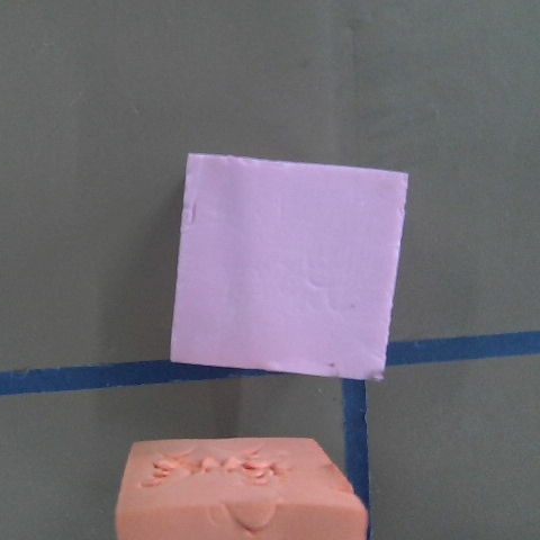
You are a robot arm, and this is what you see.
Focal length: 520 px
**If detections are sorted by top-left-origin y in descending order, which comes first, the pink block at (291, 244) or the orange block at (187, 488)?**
the orange block

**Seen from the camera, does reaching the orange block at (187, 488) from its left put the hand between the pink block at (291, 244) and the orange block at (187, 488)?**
no

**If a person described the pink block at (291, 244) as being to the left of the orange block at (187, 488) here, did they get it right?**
no

